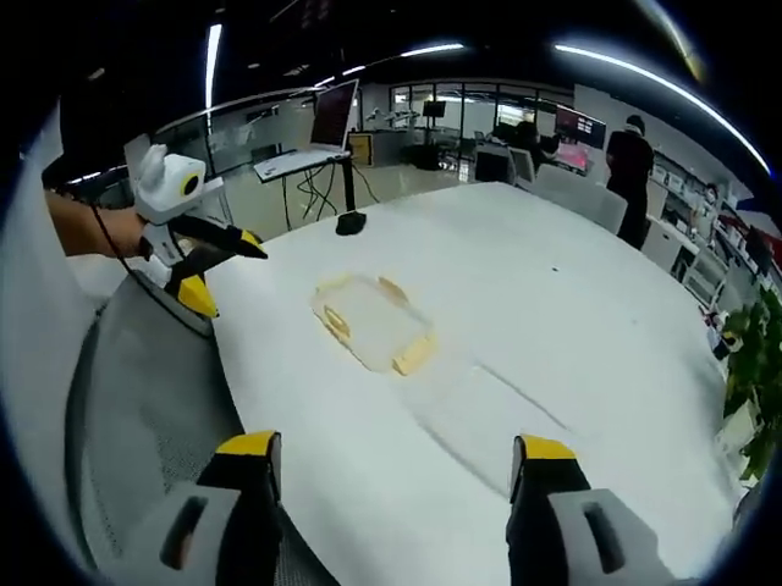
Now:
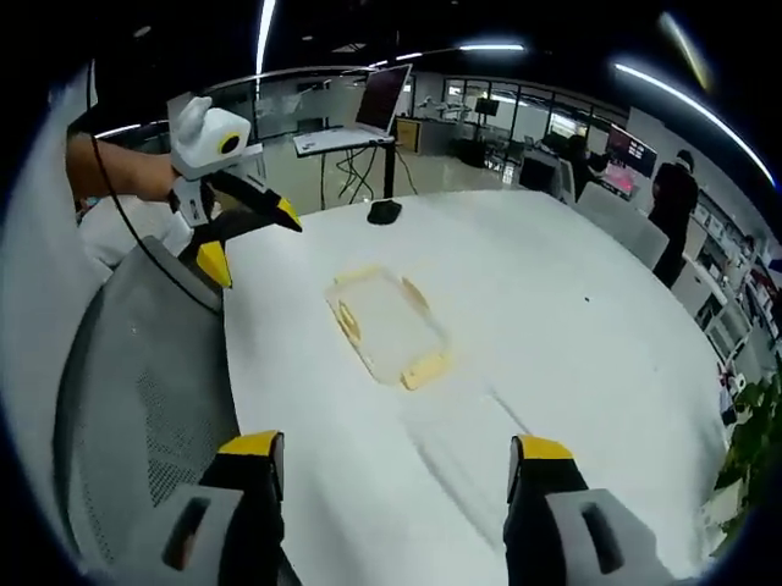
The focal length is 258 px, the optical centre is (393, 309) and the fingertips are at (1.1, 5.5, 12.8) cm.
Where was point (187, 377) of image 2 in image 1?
[189, 398]
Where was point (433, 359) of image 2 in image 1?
[420, 343]
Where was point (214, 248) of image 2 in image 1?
[194, 281]
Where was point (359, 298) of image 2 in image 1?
[342, 302]
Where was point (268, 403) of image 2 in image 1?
[270, 410]
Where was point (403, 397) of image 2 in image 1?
[398, 382]
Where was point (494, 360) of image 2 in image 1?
[477, 336]
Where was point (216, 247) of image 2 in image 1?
[196, 280]
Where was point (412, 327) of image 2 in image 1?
[395, 319]
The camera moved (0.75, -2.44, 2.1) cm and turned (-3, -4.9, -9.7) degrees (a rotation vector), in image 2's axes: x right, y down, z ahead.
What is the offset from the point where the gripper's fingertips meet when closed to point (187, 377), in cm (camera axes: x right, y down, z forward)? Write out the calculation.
In image 1: (189, 398)
Lens distortion: too large to triangulate
Depth by eye ≈ 21.3 cm
Right of the camera ≈ -23.0 cm
Down from the camera ≈ 7.6 cm
From the fingertips = (right, down, depth) − fingertips = (-23.0, 7.6, 21.3) − (1.1, 5.5, 12.8) = (-24.1, 2.1, 8.5) cm
If I closed now, would that point be between the fingertips? no
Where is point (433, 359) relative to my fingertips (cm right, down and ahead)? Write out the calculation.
In image 1: (420, 343)
Lens distortion: small
Corrected for the turn = (420, 343) rotated by (3, 4.9, 9.7) degrees = (437, 336)
Parallax in y = 336 − 359 = -23 px
Pixels from centre = 336 − 309 = 27 px
Depth = (focal length × move down − pixels from centre × move ahead) / parallax = (258 × (-2.44) − 27 × 2.1) / (-23) = (-629.52 − 56.7) / (-23) = -686.22 / (-23) = 29.8 cm
Right of the camera = (x − centre x) × depth / focal length = (433 − 393) × 29.8 / 258 = 4.6 cm
Down from the camera = (y − centre y) × depth / focal length = (359 − 309) × 29.8 / 258 = 5.8 cm
From the fingertips = (right, down, depth) − fingertips = (4.6, 5.8, 29.8) − (1.1, 5.5, 12.8) = (3.5, 0.3, 17.0) cm
If I closed now, would that point be between the fingertips? no
